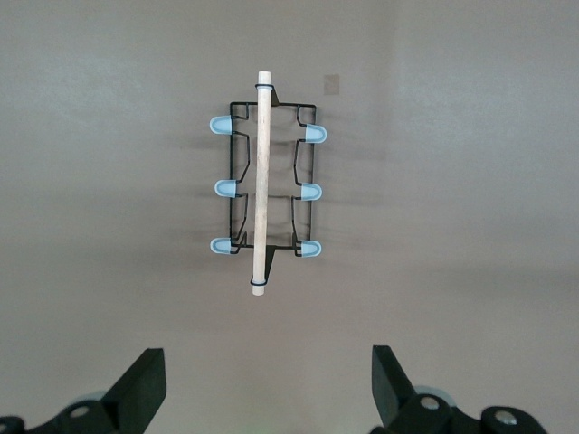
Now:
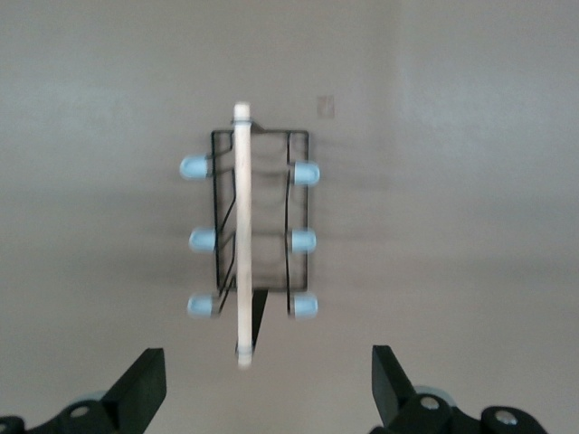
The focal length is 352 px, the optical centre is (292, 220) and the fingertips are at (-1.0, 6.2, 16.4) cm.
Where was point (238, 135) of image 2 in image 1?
[260, 96]
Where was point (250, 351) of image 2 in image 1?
[263, 283]
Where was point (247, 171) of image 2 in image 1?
[267, 128]
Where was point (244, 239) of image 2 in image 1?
[262, 185]
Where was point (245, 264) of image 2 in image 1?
[262, 206]
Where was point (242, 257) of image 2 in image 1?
[260, 201]
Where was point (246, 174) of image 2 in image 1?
[266, 131]
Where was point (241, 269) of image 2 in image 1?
[258, 212]
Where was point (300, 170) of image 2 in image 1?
[311, 130]
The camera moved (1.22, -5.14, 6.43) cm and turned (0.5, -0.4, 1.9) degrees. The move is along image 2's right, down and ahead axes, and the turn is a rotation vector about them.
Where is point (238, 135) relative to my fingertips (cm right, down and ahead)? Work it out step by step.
Match in image 1: (260, 96)
Lens distortion: small
Corrected for the turn = (260, 96) rotated by (-0.5, 0.4, -1.9) degrees = (259, 101)
Disparity in y = 101 - 135 = -34 px
Pixels from centre = 101 - 220 = -119 px
Depth = (focal length * move down - pixels from centre * move ahead) / disparity = (352 * (-5.14) - (-119) * 6.43) / (-34) = (-1809.28 - (-765.17)) / (-34) = -1044.11 / (-34) = 30.7 cm
Right of the camera = (x - centre x) * depth / focal length = (238 - 292) * 30.7 / 352 = -4.7 cm
Down from the camera = (y - centre y) * depth / focal length = (135 - 220) * 30.7 / 352 = -7.4 cm
From the fingertips = (right, down, depth) - fingertips = (-4.7, -7.4, 30.7) - (-1.0, 6.2, 16.4) = (-3.7, -13.6, 14.3) cm
Is that point where the fingertips would close? no
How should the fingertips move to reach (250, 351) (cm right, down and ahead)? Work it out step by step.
Match in image 1: (263, 283)
Lens distortion: small
Corrected for the turn = (263, 283) rotated by (-0.5, 0.4, -1.9) degrees = (268, 287)
Disparity in y = 287 - 351 = -64 px
Pixels from centre = 287 - 220 = 67 px
Depth = (focal length * move down - pixels from centre * move ahead) / disparity = (352 * (-5.14) - 67 * 6.43) / (-64) = (-1809.28 - 430.81) / (-64) = -2240.09 / (-64) = 35.0 cm
Right of the camera = (x - centre x) * depth / focal length = (250 - 292) * 35.0 / 352 = -4.2 cm
Down from the camera = (y - centre y) * depth / focal length = (351 - 220) * 35.0 / 352 = 13.0 cm
From the fingertips = (right, down, depth) - fingertips = (-4.2, 13.0, 35.0) - (-1.0, 6.2, 16.4) = (-3.2, 6.8, 18.6) cm
Is that point where the fingertips would close? no
